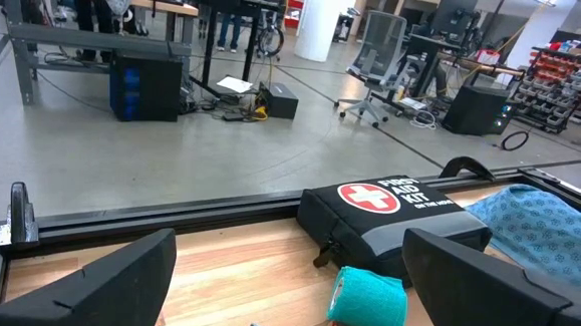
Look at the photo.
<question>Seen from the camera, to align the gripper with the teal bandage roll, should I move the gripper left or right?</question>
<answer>right</answer>
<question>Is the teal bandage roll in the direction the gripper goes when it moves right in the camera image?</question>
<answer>yes</answer>
